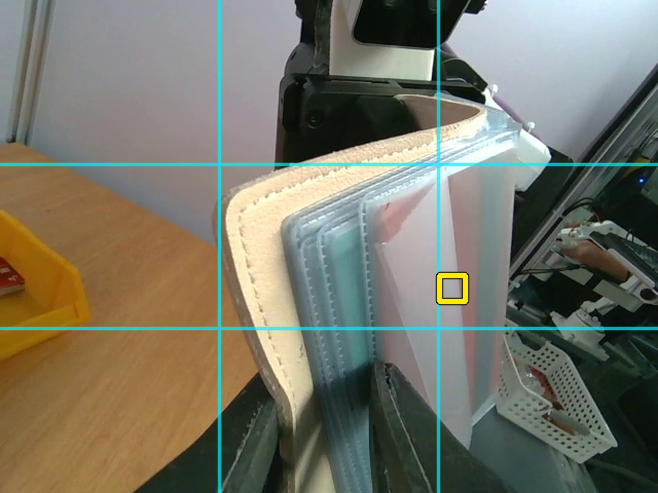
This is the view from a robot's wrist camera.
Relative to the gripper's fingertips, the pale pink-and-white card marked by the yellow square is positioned 4 centimeters right, 1 centimeter up and 3 centimeters forward.
